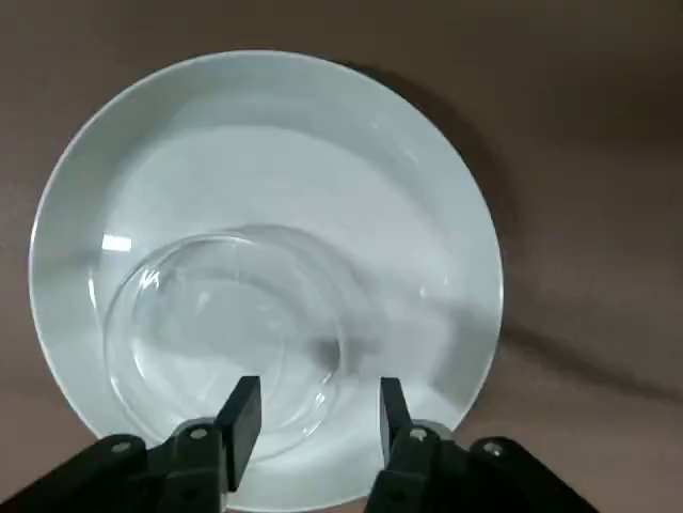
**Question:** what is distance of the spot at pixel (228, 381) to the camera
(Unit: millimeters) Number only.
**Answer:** 184

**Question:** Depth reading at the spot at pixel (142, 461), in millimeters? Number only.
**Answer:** 102

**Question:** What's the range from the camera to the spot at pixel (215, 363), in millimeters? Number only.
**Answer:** 183

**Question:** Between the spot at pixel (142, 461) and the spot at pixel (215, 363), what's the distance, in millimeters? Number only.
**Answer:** 81

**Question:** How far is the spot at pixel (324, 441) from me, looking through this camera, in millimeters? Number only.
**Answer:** 187

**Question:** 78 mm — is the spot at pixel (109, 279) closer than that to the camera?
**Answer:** no

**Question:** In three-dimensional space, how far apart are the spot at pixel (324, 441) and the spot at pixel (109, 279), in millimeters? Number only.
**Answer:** 119

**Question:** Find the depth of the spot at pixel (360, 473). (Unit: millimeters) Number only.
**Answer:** 183

